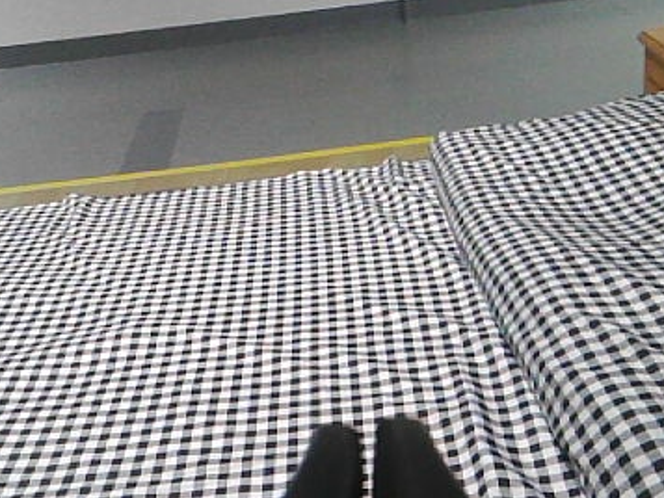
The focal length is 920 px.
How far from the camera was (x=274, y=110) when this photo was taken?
3.632m

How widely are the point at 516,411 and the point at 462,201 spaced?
41.1 centimetres

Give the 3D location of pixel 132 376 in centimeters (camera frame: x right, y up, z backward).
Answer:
(-21.5, -13.8, -100.5)

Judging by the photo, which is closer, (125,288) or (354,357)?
(354,357)

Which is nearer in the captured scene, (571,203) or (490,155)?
(571,203)

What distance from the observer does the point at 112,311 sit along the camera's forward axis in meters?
1.152

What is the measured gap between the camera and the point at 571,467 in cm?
75.9

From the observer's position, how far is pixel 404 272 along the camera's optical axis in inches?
45.21

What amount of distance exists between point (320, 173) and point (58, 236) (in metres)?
0.418

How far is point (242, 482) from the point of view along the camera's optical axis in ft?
2.683

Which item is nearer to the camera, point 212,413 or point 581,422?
point 581,422

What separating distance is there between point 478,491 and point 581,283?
27.0 cm

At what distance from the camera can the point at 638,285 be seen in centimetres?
90.2

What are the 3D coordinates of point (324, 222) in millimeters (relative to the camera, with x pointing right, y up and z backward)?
(-10, 39, -1319)

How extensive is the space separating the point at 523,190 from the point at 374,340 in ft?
1.045

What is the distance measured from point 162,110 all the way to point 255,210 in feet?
8.373

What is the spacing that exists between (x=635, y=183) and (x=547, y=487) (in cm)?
50.3

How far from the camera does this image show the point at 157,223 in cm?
139.7

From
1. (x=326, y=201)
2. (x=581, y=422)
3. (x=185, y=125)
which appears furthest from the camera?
(x=185, y=125)

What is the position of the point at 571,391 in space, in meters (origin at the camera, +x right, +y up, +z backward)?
(0.208, -0.123, -0.787)

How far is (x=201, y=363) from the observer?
3.317 feet

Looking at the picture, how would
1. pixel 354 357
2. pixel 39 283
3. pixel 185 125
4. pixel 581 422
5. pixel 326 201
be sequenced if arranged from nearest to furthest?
1. pixel 581 422
2. pixel 354 357
3. pixel 39 283
4. pixel 326 201
5. pixel 185 125

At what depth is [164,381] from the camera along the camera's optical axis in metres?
0.984
